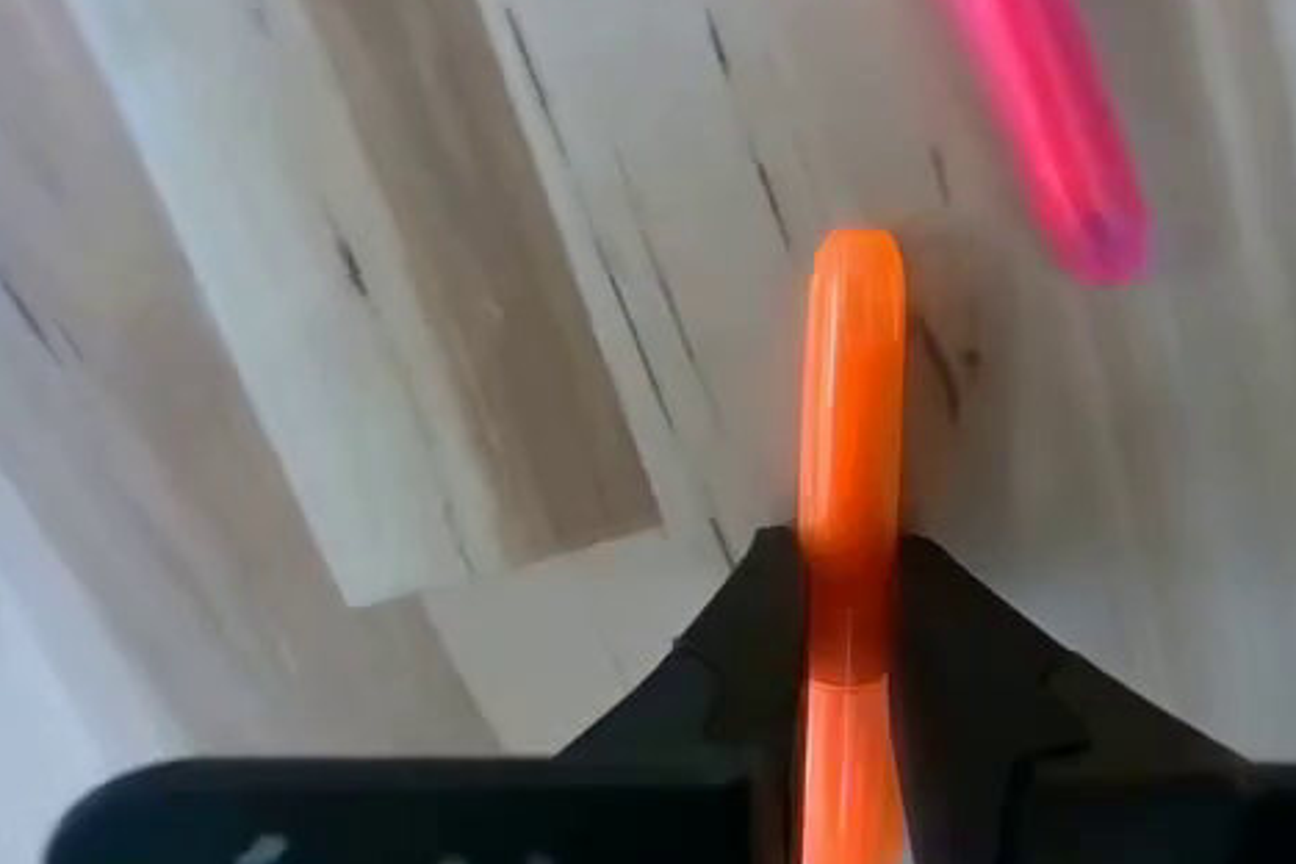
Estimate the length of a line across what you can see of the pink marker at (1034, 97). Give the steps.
Actual size ≈ 1.1 cm
Edge pixels: (999, 112), (1099, 71)
Apparent size = √((1099 − 999)² + (112 − 71)²) = 108 px
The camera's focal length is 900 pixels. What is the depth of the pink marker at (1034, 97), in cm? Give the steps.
Distance = focal length × actual size ÷ apparent size = 900 × 1.1 ÷ 108 = 9.2 cm
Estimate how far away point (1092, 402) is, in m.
0.103
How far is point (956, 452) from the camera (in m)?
0.105
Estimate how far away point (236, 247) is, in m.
0.104
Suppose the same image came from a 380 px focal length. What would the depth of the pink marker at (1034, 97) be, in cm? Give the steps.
Distance = focal length × actual size ÷ apparent size = 380 × 1.1 ÷ 108 = 3.9 cm
